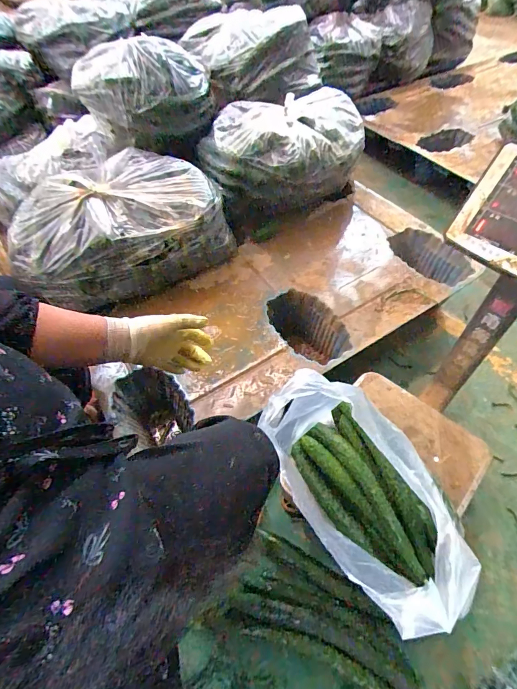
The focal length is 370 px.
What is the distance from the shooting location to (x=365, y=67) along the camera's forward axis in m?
1.592

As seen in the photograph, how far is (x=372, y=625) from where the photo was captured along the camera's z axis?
644 mm

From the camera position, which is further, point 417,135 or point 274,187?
point 417,135

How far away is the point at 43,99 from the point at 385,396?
1.493 m

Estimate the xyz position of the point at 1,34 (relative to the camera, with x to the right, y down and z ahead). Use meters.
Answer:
(-0.878, -1.058, 1.264)

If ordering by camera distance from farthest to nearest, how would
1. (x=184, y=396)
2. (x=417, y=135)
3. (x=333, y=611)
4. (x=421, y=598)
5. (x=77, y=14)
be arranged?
(x=417, y=135)
(x=77, y=14)
(x=184, y=396)
(x=333, y=611)
(x=421, y=598)

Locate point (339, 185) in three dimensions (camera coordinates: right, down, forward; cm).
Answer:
(25.5, -50.5, 117.8)

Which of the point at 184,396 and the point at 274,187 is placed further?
the point at 274,187

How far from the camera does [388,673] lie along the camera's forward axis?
0.598 meters

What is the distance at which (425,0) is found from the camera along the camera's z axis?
1.597 m

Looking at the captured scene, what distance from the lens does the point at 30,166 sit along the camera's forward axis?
1.056m

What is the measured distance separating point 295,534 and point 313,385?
0.394 m

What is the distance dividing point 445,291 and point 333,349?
31.4 cm

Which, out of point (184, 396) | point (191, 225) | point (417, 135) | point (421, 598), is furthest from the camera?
point (417, 135)

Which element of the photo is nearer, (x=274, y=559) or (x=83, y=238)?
(x=274, y=559)

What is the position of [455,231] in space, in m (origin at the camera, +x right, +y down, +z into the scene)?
(0.292, -0.168, 0.552)

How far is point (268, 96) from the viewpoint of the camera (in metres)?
1.105

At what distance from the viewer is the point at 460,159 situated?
135.9 cm

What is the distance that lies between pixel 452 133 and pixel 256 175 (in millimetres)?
927

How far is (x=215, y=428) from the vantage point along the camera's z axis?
0.482 m

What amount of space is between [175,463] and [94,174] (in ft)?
2.684

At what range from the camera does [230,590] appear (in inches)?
27.06

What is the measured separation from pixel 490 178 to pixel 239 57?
2.923 feet
